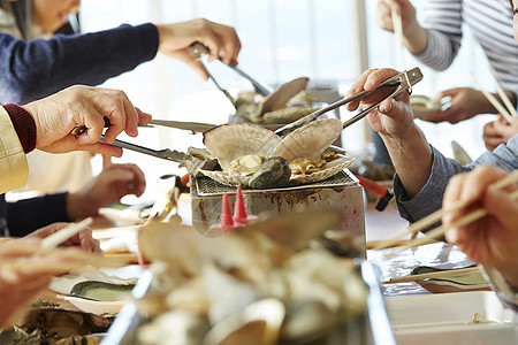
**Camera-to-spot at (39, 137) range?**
Around 1.50 m.

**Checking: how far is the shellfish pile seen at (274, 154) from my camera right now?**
Around 1.41 m.

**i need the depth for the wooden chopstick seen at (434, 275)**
Around 1.34 m.

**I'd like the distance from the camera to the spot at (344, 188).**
Around 1.28 m.

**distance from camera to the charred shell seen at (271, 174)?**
Around 1.28 m.

